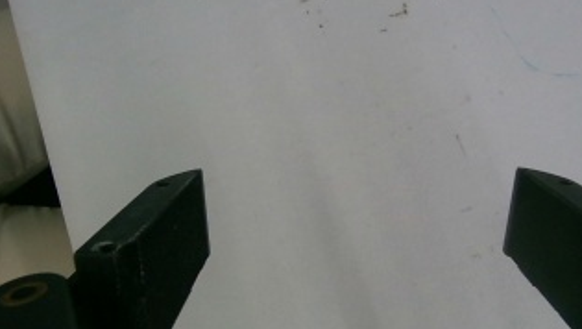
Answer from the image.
Along the viewing direction, how far away is pixel column 268, row 318? (in centimetres) A rough figure will do.
22 cm

Give the 3D distance separating pixel column 56, row 78 and pixel column 143, row 132. (in centimetres) A rough figure will do.
7 cm

Determine whether pixel column 56, row 78 is located at a distance greater than 60 cm from the camera. (Y/N)
N

How far are pixel column 512, row 21 and pixel column 268, row 318 from each other? (in centimetres) A rough figure will do.
24 cm

